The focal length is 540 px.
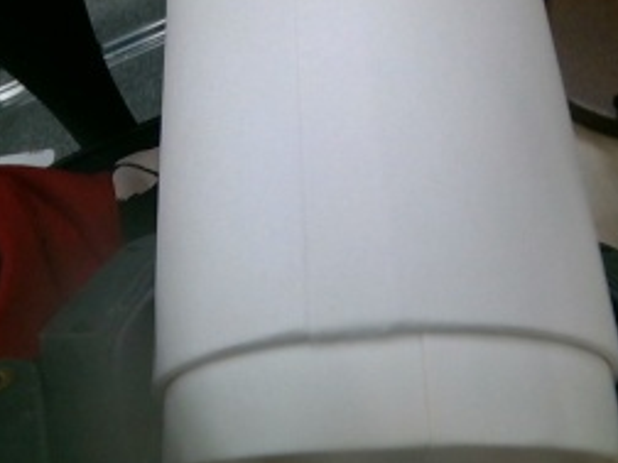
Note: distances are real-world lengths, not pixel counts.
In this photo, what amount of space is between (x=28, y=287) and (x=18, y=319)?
0.063 ft

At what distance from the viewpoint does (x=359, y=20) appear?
2.50 inches

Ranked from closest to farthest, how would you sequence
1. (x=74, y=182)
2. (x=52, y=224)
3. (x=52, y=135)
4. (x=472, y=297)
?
(x=472, y=297) → (x=52, y=224) → (x=74, y=182) → (x=52, y=135)

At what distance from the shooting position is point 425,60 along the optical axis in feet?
0.210

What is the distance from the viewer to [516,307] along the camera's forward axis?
2.25 inches

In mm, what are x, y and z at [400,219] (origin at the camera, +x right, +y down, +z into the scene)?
(10, -1, 58)

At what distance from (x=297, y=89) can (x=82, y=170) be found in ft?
1.451

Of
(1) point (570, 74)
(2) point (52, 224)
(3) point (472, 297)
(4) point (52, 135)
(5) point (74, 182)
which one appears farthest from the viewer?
(4) point (52, 135)

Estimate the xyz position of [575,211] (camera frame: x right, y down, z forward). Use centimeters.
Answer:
(3.4, -0.3, 6.8)

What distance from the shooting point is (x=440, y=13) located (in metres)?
0.067

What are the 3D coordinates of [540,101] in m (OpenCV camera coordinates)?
(0.031, -0.017, 0.071)

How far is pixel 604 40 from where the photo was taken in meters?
0.201

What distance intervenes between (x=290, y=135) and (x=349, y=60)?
0.46 inches

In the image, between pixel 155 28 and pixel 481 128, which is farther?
pixel 155 28

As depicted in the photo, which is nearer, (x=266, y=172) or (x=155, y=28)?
(x=266, y=172)

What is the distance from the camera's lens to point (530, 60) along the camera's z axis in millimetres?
73

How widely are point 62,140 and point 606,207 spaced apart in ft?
4.134

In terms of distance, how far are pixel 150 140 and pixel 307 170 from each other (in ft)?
1.323

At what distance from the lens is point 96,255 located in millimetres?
303

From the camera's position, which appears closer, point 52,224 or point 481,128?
point 481,128

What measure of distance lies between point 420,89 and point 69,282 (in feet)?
0.871

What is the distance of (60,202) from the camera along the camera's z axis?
340 mm

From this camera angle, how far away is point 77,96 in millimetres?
474
